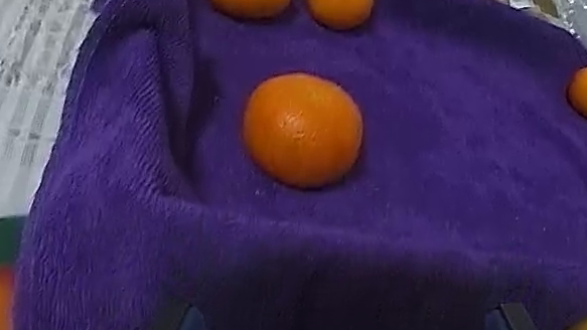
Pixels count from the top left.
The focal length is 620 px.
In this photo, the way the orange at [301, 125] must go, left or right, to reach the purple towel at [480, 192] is right.
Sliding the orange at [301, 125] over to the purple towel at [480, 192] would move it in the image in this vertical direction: down.
